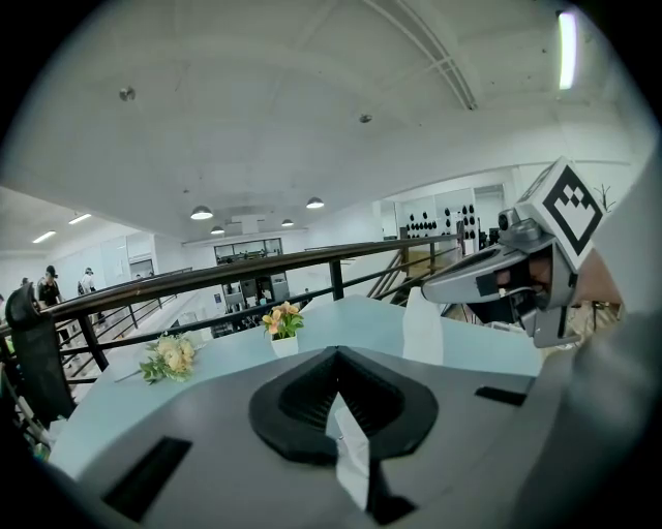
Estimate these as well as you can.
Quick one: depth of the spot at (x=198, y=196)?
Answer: Estimated at 3468 mm.
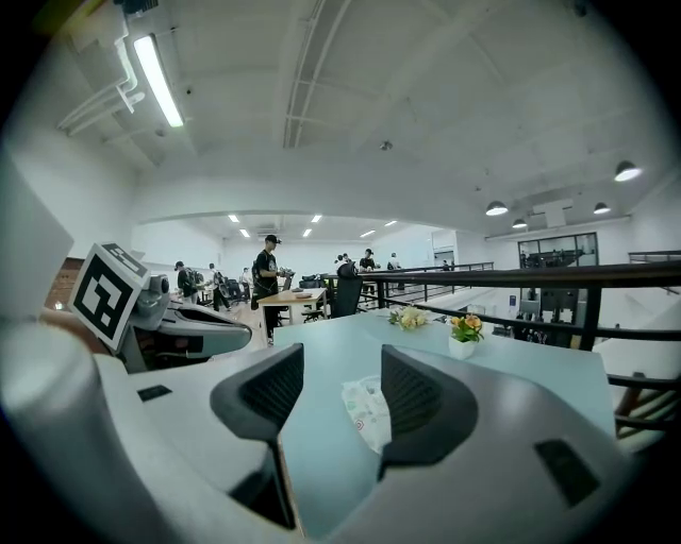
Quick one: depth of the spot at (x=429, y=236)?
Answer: Estimated at 4810 mm.
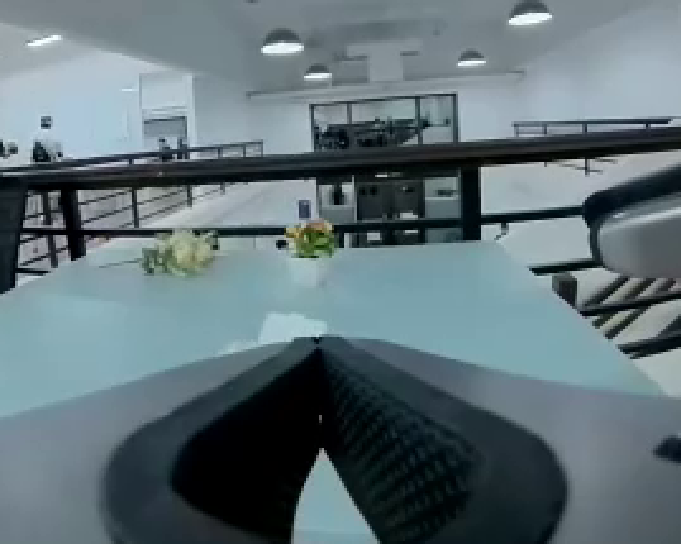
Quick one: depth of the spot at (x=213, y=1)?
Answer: Estimated at 4041 mm.
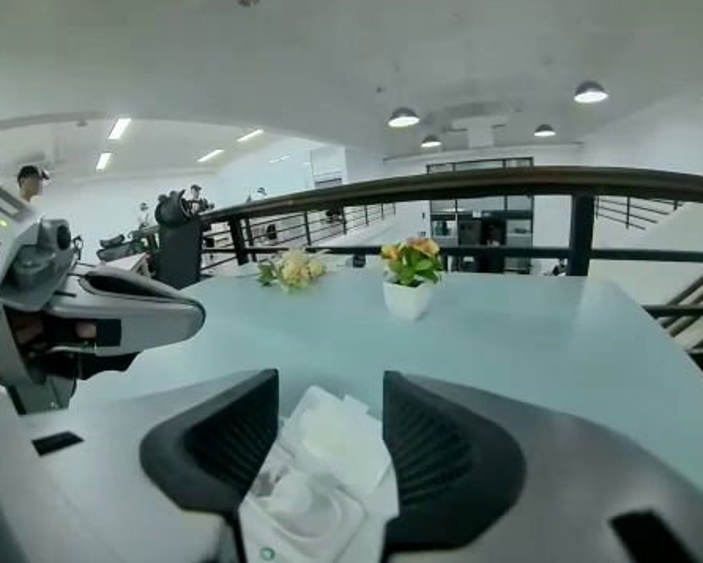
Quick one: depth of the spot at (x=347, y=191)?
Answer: Estimated at 757 mm.
